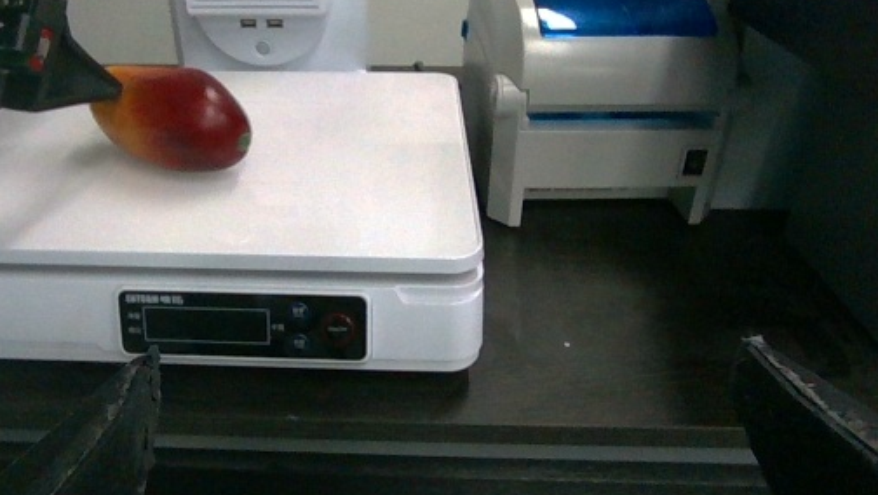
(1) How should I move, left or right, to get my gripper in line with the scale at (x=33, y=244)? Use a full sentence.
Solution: In this image, the scale at (x=33, y=244) sits on the gripper's left.
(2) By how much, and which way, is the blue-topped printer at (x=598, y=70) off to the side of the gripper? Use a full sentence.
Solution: For the fingers to line up with the blue-topped printer at (x=598, y=70), the hand should shift 14 centimetres to the right.
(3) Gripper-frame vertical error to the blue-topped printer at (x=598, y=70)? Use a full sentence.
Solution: The TCP, moving up or down in the tool frame to center on the blue-topped printer at (x=598, y=70), needs to go 8 centimetres down.
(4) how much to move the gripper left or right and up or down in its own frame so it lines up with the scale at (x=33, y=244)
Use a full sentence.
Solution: The sideways and vertical offset from the gripper's axis to the scale at (x=33, y=244) is 19 centimetres to the left and 13 centimetres down.
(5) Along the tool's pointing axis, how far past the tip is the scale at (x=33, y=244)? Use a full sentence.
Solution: The remaining forward travel before the fingers are even with the scale at (x=33, y=244) is 23 centimetres.
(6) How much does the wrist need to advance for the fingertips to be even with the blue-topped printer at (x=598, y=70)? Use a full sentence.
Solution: The forward offset of the blue-topped printer at (x=598, y=70) from the gripper's fingertips along the gripper's axis is 40 centimetres.
